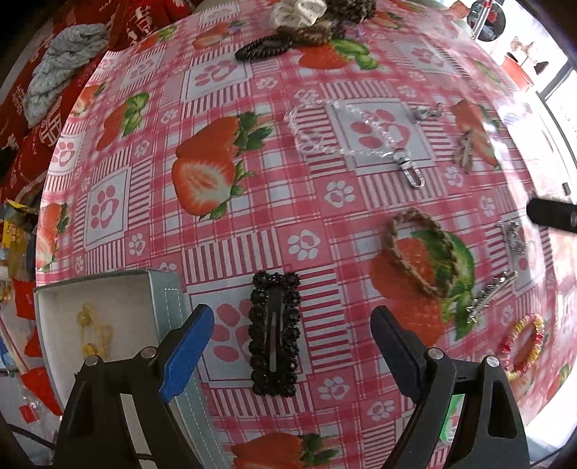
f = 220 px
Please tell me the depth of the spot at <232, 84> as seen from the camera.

16.0cm

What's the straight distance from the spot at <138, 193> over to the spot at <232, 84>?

12.8cm

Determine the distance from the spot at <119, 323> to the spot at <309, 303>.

14.7cm

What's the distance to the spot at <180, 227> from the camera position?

14.1cm

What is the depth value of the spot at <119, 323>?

12.7cm

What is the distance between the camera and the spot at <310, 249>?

13.2cm

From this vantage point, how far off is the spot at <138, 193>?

15.0cm

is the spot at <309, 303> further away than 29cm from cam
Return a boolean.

false

